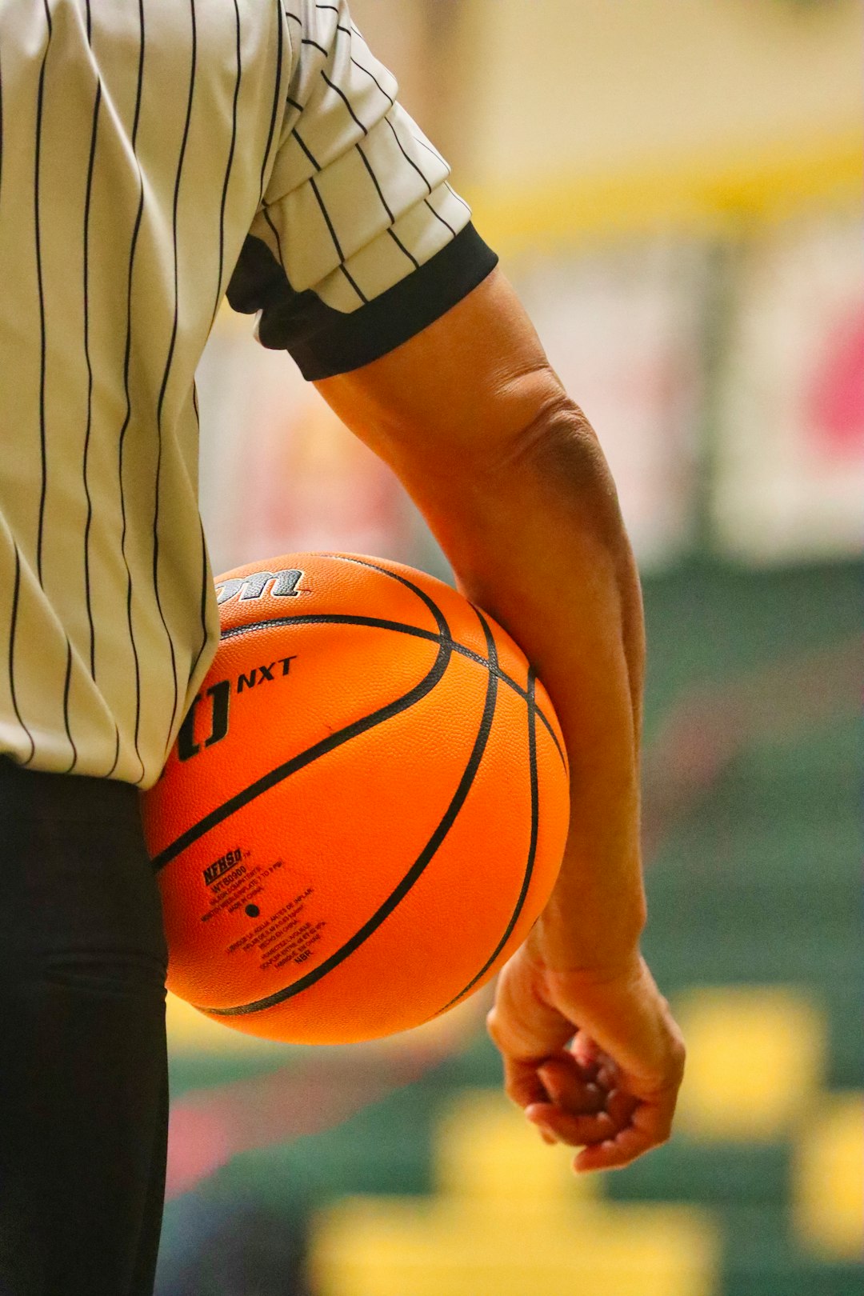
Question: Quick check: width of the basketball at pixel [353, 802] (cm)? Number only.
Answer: 23.6

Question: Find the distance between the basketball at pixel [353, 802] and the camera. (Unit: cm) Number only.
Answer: 96.8

